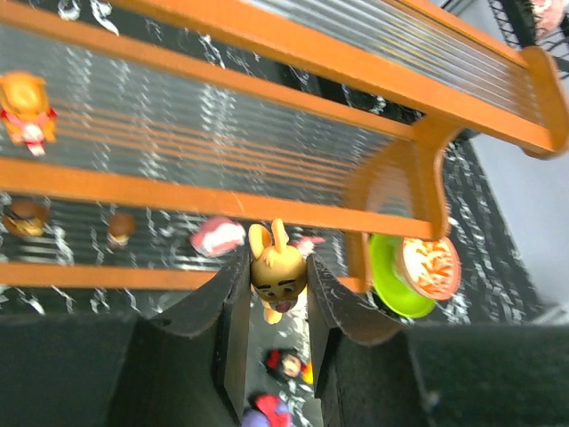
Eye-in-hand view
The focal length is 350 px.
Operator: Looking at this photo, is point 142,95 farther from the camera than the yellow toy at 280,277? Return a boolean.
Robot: True
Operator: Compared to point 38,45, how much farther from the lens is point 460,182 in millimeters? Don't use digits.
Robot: Three hundred thirty-five millimetres.
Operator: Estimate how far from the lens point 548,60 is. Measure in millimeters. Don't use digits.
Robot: Three hundred one millimetres.
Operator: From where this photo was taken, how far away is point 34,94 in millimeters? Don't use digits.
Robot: One hundred ninety-eight millimetres.
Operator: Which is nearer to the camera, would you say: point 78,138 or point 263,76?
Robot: Point 78,138.
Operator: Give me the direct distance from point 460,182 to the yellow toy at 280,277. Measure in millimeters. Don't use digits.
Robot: Seven hundred one millimetres.
